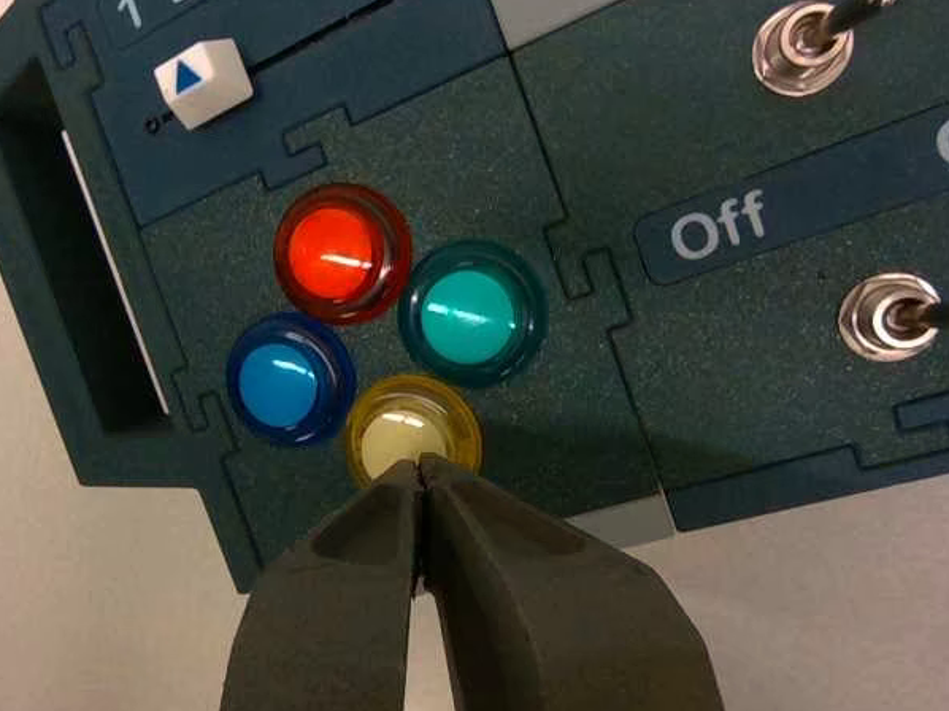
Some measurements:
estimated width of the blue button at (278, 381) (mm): 19
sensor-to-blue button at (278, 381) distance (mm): 156
